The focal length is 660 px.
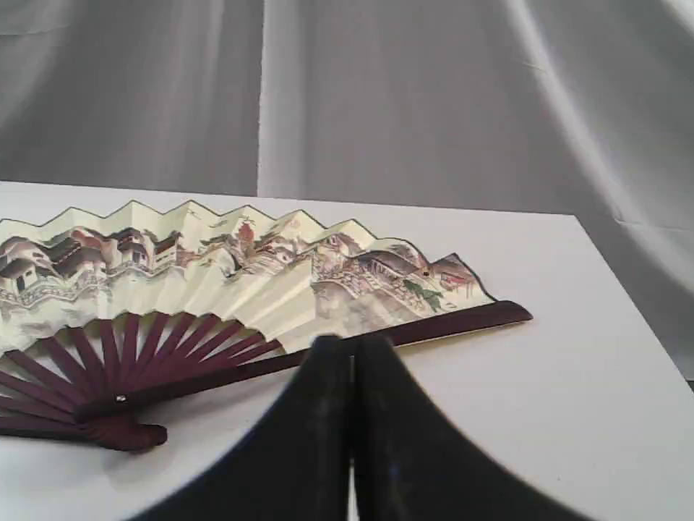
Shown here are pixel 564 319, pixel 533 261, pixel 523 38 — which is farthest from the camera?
pixel 523 38

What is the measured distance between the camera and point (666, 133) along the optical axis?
1.394 m

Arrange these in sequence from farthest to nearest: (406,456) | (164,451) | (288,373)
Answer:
(288,373) > (164,451) > (406,456)

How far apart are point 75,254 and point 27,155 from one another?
106.6cm

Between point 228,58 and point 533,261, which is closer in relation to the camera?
point 533,261

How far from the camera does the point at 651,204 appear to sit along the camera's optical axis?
1452mm

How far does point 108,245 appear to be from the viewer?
0.565 metres

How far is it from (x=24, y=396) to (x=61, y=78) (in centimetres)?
116.1

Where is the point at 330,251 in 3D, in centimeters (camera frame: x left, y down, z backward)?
(1.5, -0.8, -56.9)

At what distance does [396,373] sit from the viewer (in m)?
0.099

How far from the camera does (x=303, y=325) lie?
0.469m

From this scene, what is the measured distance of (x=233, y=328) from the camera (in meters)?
0.457

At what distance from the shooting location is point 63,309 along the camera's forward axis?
478 mm

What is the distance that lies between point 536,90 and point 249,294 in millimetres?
1048

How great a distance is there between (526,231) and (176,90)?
0.948 metres

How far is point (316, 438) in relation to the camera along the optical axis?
0.262 ft

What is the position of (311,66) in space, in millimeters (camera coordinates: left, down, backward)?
(73, -402, -1339)

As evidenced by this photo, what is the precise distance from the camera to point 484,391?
437 mm

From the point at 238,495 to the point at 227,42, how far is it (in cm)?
134.6

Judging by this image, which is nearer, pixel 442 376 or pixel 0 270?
pixel 442 376

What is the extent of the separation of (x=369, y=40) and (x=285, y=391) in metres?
1.317

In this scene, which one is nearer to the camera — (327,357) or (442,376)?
(327,357)

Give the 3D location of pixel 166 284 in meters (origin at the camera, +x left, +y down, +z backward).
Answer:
(0.141, 0.018, -0.513)
